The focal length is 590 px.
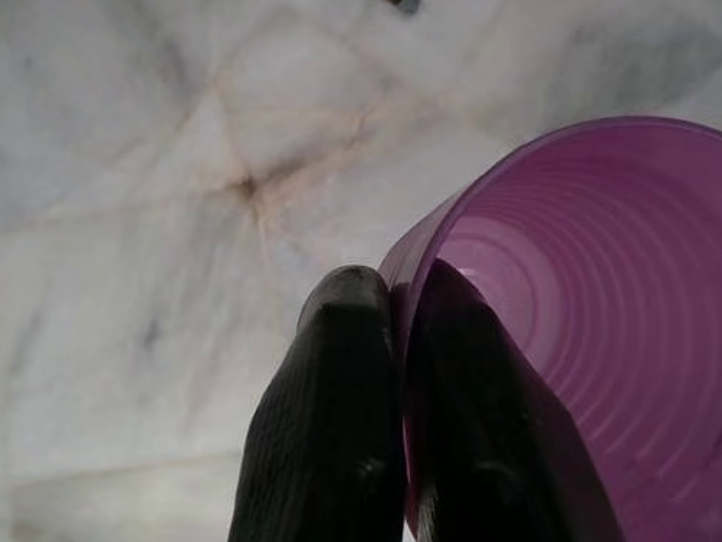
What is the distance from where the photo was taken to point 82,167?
78.5 centimetres

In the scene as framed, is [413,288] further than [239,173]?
No

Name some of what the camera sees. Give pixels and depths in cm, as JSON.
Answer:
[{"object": "cup", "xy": [614, 360], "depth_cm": 13.9}]

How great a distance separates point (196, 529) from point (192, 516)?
1.6 cm

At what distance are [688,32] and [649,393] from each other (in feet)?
2.67

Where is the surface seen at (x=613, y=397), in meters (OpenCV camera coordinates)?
(0.058, 0.029, 0.138)

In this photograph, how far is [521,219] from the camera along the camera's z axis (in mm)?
134

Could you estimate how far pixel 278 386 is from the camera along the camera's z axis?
0.07 metres

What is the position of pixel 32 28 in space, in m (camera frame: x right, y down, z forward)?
(-0.481, -0.355, 0.815)

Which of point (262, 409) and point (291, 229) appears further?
point (291, 229)

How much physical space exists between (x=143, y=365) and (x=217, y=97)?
1.200 feet

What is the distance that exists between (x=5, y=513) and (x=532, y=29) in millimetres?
933

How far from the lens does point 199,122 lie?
76.5 cm

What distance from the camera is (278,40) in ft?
2.50

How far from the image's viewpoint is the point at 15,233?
0.79m

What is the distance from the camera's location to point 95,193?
2.548 feet

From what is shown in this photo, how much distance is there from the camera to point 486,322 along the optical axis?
0.07 meters
